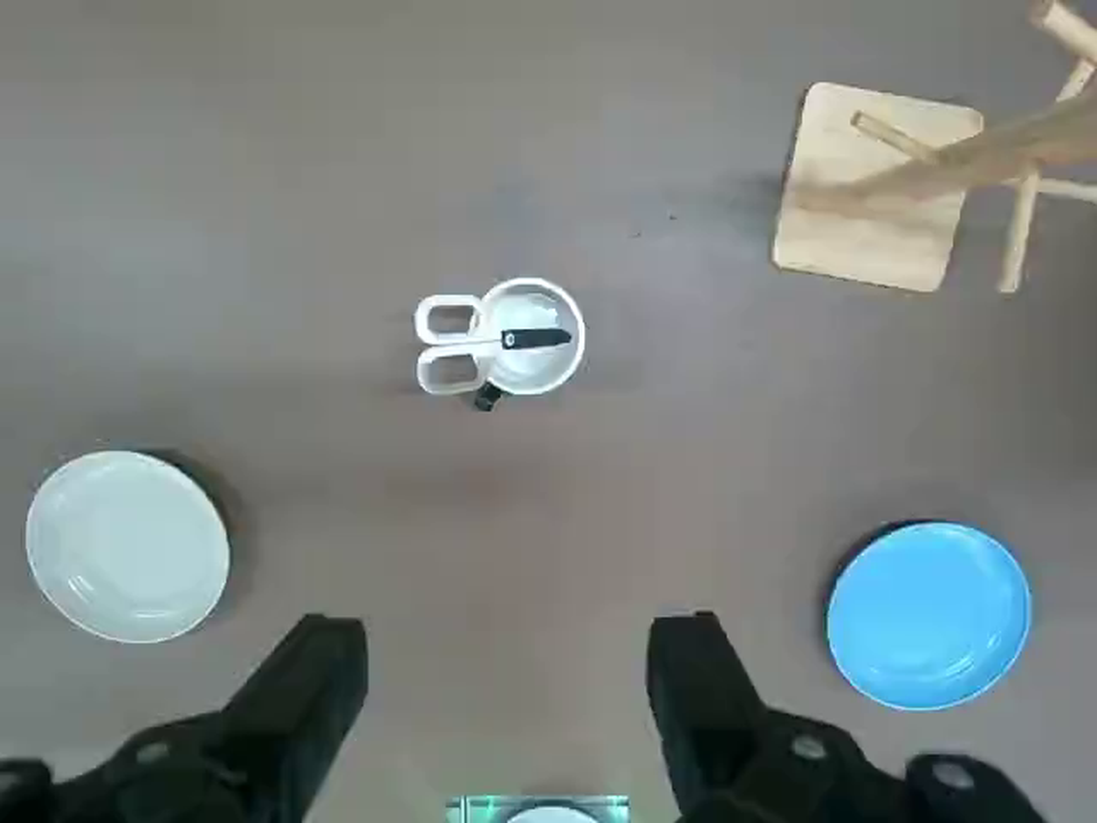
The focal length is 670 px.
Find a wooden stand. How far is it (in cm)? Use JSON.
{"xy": [866, 218], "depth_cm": 59.3}
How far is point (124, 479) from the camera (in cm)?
65.0
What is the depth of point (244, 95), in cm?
59.6
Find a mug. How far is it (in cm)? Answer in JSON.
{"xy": [523, 300], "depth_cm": 58.0}
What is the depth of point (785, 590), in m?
0.671
